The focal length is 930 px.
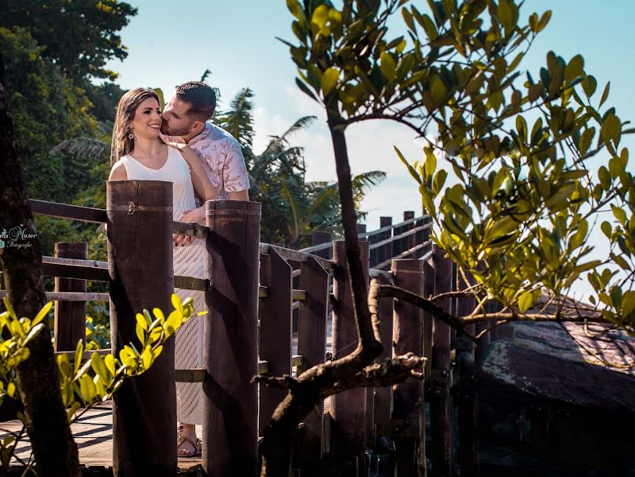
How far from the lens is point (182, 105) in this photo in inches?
166

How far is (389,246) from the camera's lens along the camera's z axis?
1308cm

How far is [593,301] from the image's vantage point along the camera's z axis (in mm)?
2101

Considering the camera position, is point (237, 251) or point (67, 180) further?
point (67, 180)

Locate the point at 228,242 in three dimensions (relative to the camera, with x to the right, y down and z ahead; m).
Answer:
(-0.34, 0.02, 3.61)

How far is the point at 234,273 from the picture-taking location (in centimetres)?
361

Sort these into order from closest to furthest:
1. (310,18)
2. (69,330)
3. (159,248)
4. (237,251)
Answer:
(310,18), (159,248), (237,251), (69,330)

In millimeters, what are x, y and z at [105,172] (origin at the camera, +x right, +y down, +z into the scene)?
(-4605, -1425, 20282)

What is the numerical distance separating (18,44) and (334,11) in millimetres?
21134

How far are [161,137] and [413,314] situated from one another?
10.9ft

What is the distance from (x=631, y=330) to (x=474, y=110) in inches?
23.5

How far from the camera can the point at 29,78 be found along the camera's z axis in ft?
69.9

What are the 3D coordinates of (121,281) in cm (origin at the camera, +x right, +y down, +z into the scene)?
(-63, 14, 299)

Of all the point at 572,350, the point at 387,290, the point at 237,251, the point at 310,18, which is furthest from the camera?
the point at 572,350

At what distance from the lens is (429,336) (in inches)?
322

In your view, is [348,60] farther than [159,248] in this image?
No

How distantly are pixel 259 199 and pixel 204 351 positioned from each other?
56.2 feet

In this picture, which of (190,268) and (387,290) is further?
(190,268)

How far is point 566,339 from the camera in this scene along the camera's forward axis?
10980 mm

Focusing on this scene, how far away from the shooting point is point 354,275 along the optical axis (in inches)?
74.6

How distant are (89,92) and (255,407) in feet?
84.4

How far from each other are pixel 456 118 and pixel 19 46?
21.0m

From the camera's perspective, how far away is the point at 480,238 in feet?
6.10
